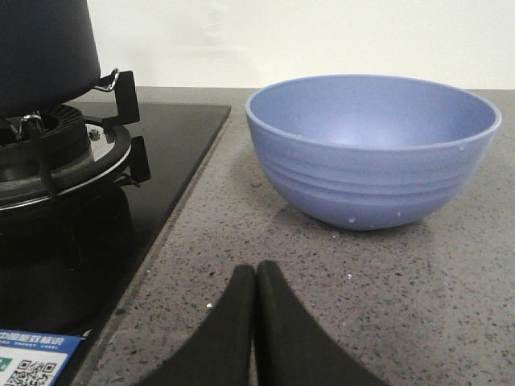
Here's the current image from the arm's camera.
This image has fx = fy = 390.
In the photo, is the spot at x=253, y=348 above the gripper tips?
No.
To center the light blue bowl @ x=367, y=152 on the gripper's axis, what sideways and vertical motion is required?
It needs 50 mm right and 21 mm up.
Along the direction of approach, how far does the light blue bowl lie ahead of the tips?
It's 77 mm.
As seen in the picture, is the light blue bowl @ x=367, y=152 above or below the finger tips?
In the picture, the light blue bowl @ x=367, y=152 is above the finger tips.
